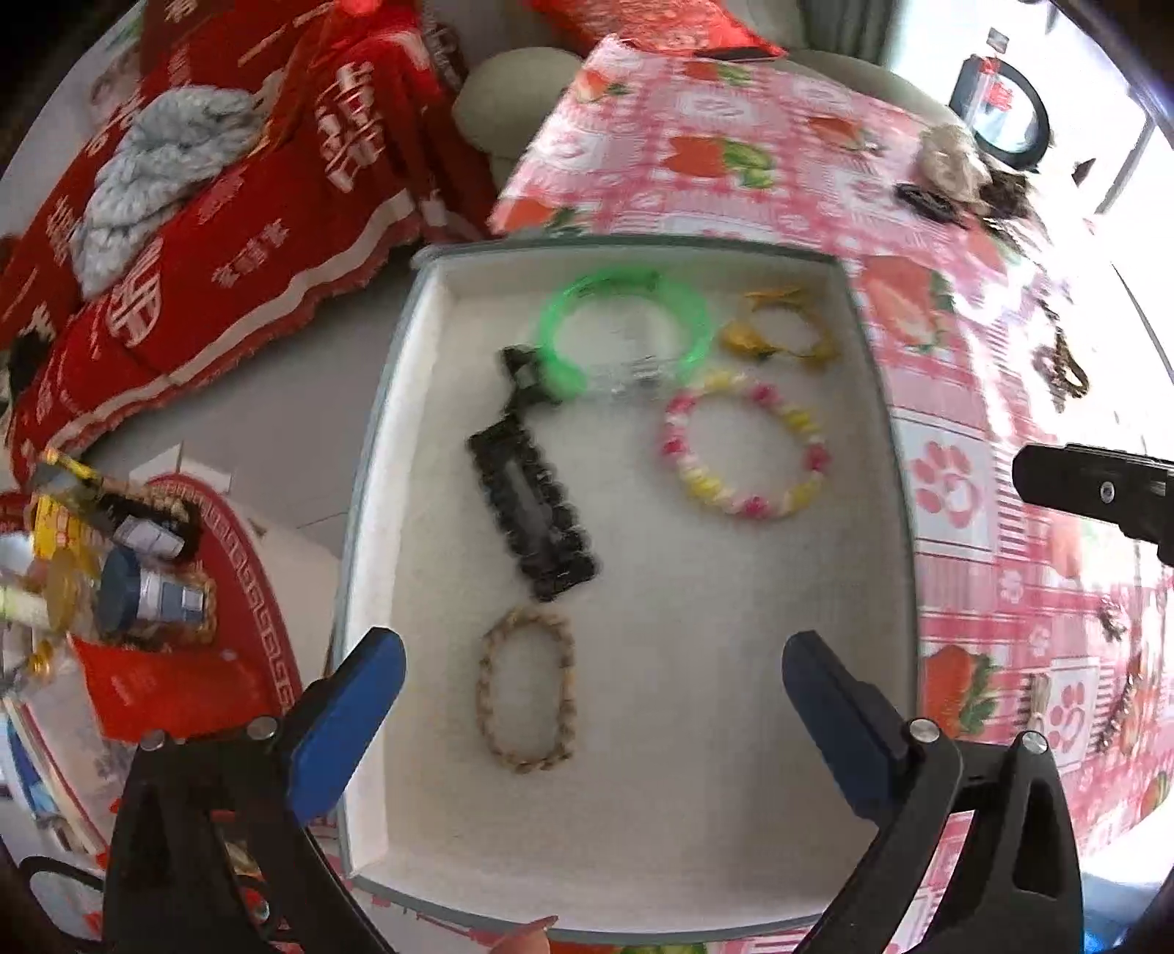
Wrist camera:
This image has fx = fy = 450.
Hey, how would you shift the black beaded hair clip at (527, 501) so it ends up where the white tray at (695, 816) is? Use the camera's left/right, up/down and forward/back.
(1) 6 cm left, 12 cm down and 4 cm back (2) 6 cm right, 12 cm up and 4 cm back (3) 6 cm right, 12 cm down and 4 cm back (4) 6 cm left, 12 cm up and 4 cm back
(3)

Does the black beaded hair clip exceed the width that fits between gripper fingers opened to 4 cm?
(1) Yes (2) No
(2)

